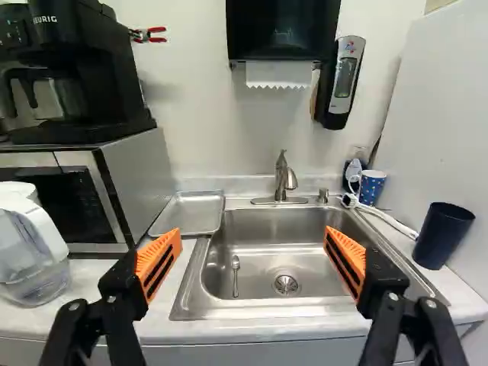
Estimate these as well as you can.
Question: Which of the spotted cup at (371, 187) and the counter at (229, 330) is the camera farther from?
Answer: the spotted cup

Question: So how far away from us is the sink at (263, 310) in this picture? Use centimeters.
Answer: 39.8cm

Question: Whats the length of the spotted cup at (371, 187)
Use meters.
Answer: 0.149m

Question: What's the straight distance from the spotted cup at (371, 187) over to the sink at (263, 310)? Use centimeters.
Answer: 63.0cm

